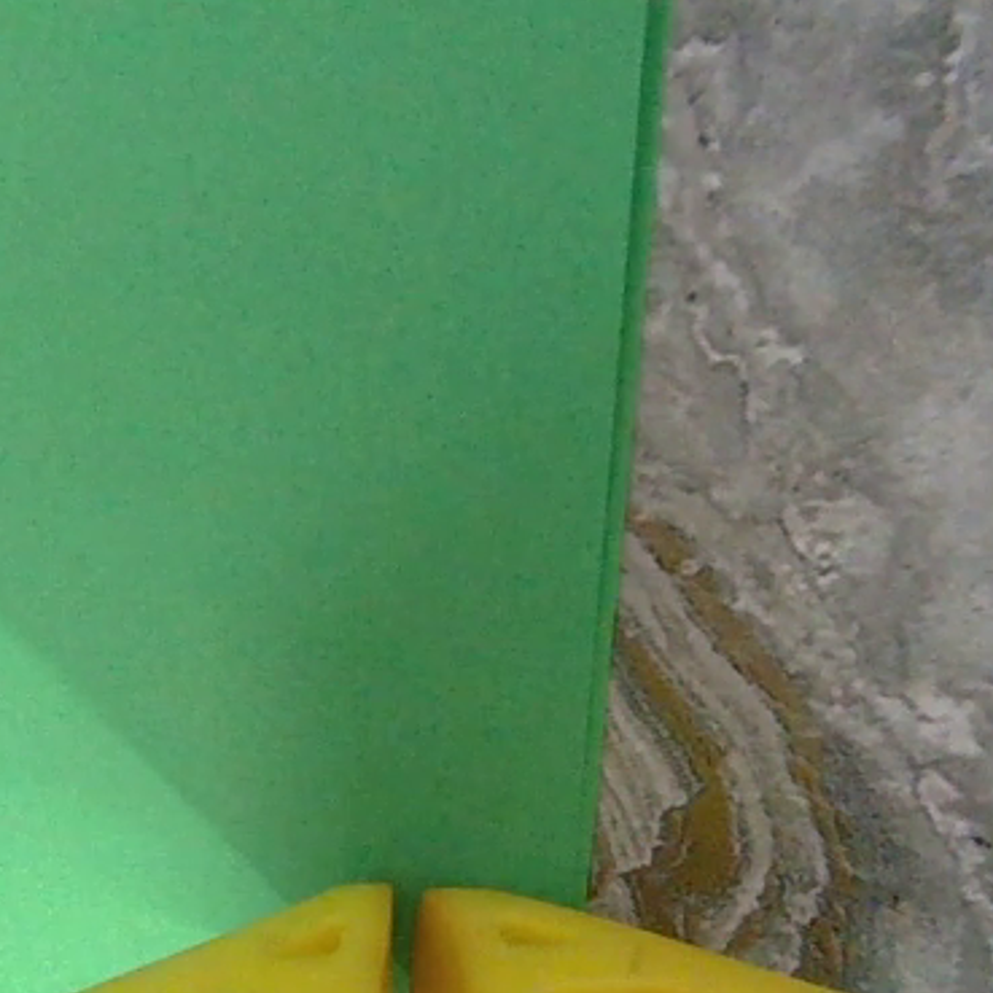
<question>Find the gripper displacement, left-right and up-down in the camera view, that aligns it with the green paper located at column 106, row 289. Tell me briefly.</question>
<answer>Just 2.5 cm to the left and 5.5 cm up.</answer>
<question>How far ahead, along the approach direction, is the green paper located at column 106, row 289 from the gripper fingers? Tell me briefly.</question>
<answer>0.9 cm or so.</answer>
